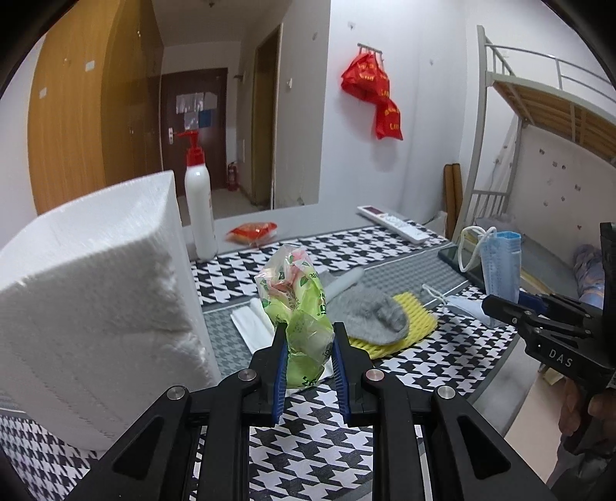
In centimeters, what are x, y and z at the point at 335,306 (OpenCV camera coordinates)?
(2.8, 4.1, 25.4)

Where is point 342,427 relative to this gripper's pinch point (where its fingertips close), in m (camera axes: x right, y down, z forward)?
(0.026, 0.092, 0.026)

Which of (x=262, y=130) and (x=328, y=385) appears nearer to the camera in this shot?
(x=328, y=385)

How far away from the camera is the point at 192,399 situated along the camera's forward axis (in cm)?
6.6

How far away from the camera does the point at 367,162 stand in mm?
1450

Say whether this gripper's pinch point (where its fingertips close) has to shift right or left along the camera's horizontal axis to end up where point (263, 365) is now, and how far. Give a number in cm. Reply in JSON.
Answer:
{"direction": "left", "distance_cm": 1.8}

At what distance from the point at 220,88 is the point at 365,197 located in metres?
2.995

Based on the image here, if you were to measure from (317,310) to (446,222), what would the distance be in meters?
2.331

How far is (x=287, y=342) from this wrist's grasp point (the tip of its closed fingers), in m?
0.028

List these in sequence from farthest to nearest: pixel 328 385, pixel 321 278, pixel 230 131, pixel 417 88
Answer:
1. pixel 230 131
2. pixel 417 88
3. pixel 321 278
4. pixel 328 385

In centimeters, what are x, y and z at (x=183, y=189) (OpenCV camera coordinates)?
(-199.2, -122.9, 320.0)

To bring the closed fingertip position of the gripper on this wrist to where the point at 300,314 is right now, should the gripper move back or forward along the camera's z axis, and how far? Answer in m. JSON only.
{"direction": "back", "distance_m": 0.022}

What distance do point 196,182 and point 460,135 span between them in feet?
8.235

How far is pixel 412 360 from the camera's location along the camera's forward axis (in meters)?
0.213

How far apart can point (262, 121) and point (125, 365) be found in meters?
2.814

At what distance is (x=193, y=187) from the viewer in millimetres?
288

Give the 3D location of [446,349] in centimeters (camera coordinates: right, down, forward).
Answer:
(15.2, 9.1, 22.3)

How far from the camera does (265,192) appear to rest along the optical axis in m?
2.748

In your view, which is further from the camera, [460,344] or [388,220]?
[388,220]

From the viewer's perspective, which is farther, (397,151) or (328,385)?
(397,151)

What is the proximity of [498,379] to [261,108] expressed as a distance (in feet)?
9.410

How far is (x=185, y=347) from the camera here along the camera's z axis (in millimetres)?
95

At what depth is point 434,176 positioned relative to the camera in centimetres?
183.6

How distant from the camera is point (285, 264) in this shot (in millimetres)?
138

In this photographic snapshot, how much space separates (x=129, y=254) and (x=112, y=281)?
0.014m

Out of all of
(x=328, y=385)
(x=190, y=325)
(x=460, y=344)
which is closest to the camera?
(x=190, y=325)

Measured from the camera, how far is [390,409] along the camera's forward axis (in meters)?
0.061
